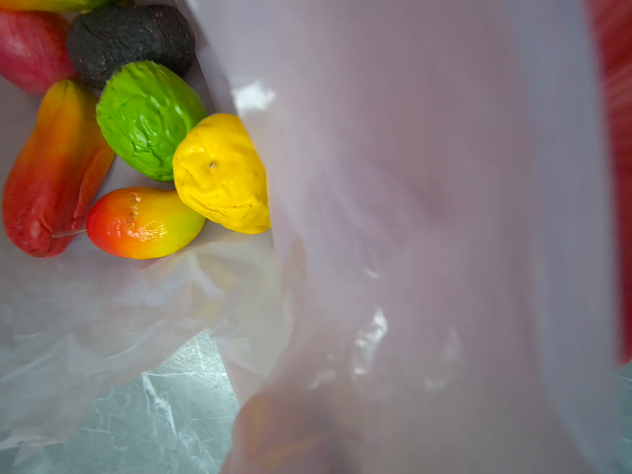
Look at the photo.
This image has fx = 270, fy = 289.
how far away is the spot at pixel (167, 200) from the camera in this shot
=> 17.8 centimeters.
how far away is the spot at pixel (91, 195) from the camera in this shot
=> 19.7 centimeters.
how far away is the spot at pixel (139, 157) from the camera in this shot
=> 16.7 centimeters.
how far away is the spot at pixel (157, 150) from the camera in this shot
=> 16.4 centimeters.
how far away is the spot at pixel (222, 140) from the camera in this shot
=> 14.7 centimeters.
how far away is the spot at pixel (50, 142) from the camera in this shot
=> 17.4 centimeters.
